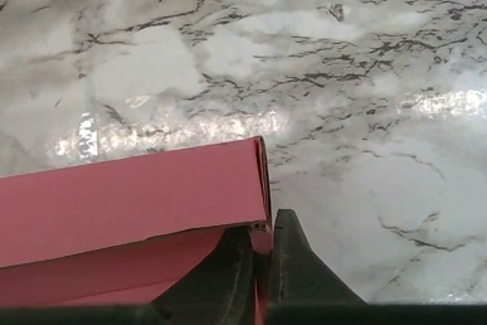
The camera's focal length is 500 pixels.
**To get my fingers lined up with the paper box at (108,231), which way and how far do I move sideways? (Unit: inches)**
About 1.2 in to the left.

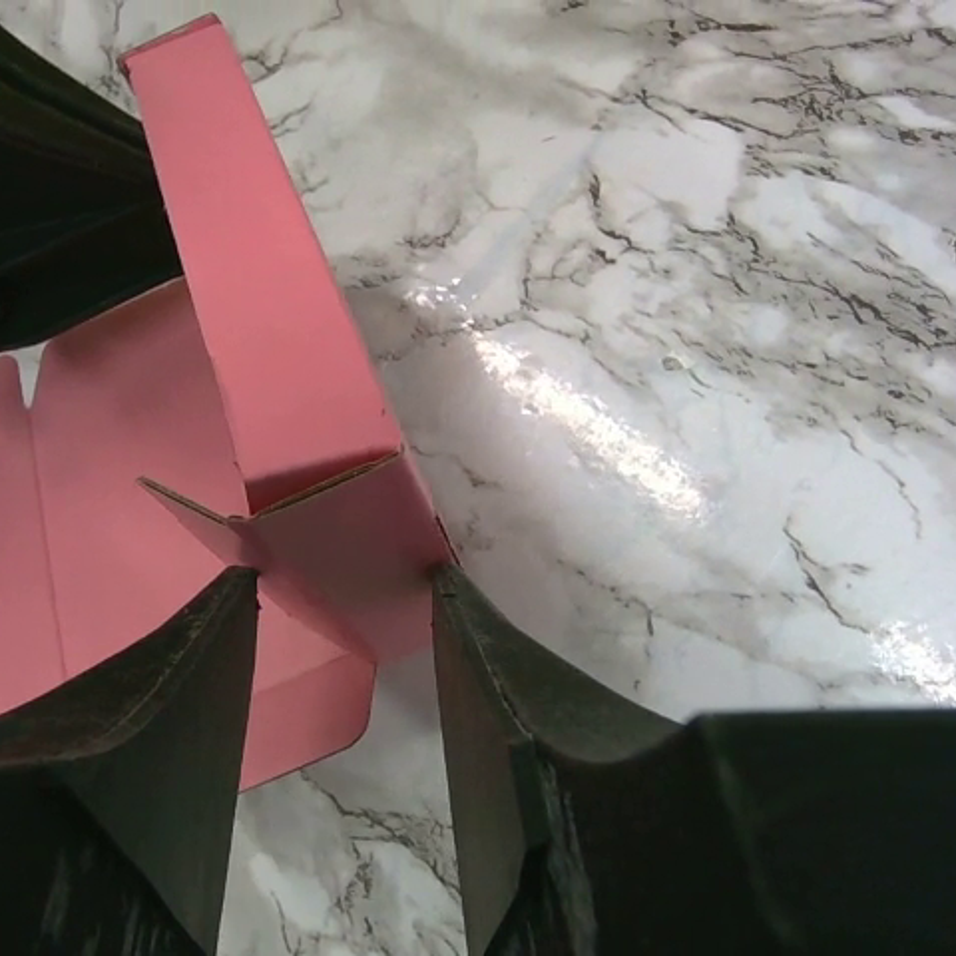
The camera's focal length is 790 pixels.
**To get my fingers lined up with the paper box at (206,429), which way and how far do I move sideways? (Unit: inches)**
About 1.6 in to the left.

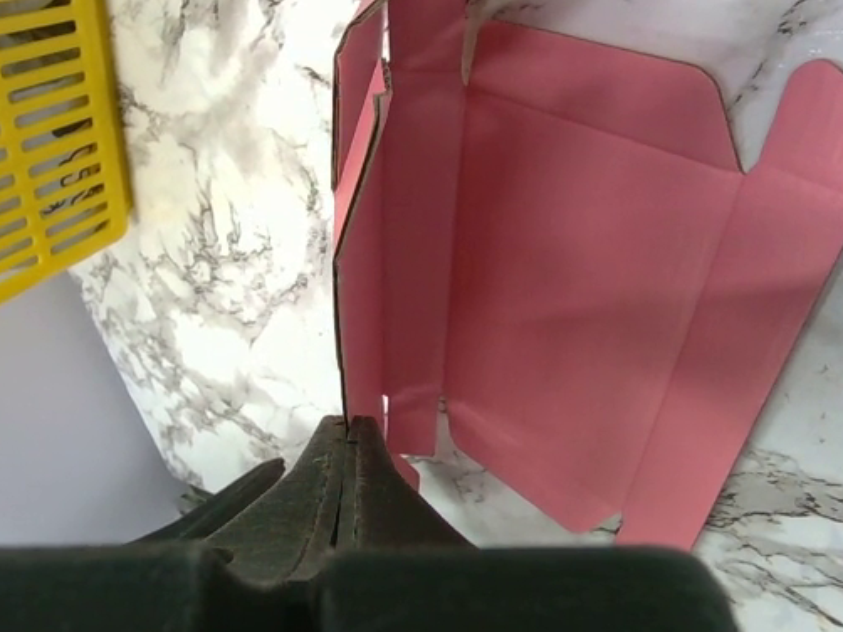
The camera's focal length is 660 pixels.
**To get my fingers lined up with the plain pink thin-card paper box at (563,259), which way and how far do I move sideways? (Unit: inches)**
About 2.3 in to the right.

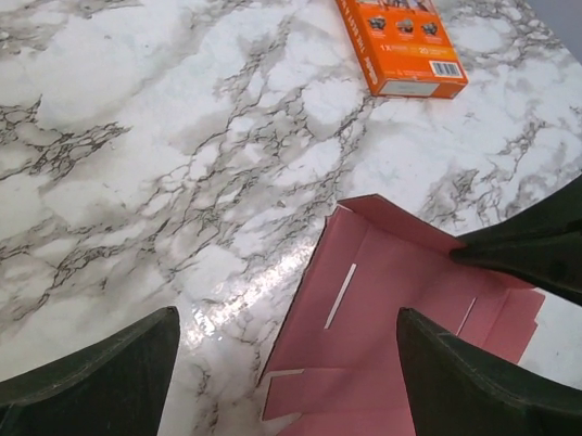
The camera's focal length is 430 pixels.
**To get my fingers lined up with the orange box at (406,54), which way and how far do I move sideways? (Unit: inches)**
About 3.9 in to the right.

